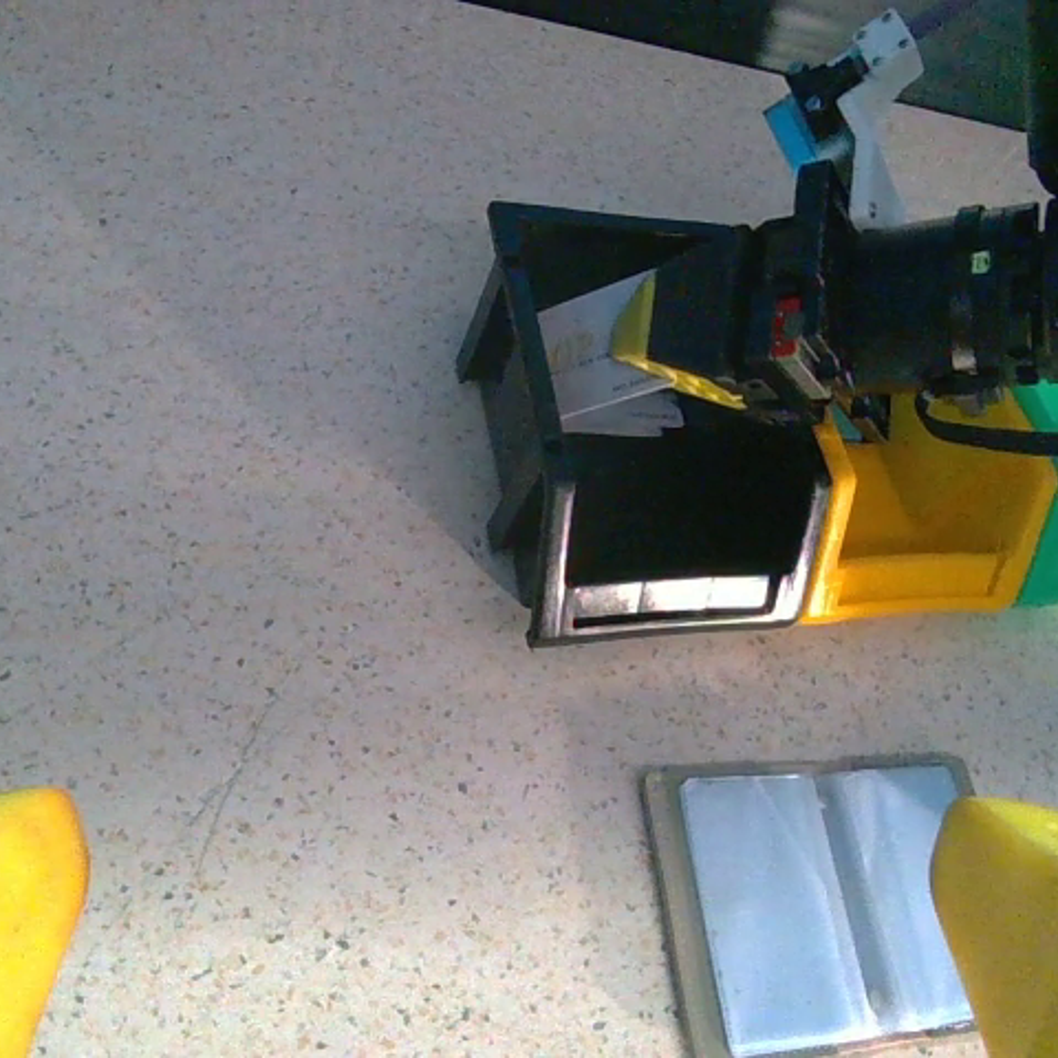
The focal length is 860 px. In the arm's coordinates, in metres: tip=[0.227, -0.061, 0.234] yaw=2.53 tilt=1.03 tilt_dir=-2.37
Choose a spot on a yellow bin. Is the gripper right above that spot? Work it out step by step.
Yellow bin: at (937, 523)
Going straight down, the gripper lands at: (308, 963)
Gap right in the picture ≈ 0.286 m
Gap up in the picture ≈ 0.203 m
Picture right, in the arm's axes = (cos(yaw), sin(yaw)) = (cos(2.53), sin(2.53)) = (-0.819, 0.574)
Picture up, in the arm's axes = (-sin(yaw), cos(yaw)) = (-0.574, -0.819)
Move = gap right × picture right + gap up × picture up = 0.286 × (-0.819, 0.574) + 0.203 × (-0.574, -0.819) = (-0.351, -0.002) m
Goal = tip + move = (0.227, -0.061) + (-0.351, -0.002) = (-0.124, -0.063) m
Distance to move = √((-0.351)² + (-0.002)²) = 0.351 m
Lined up (within 0.02 m)? 0.351 ≥ 0.02, so no
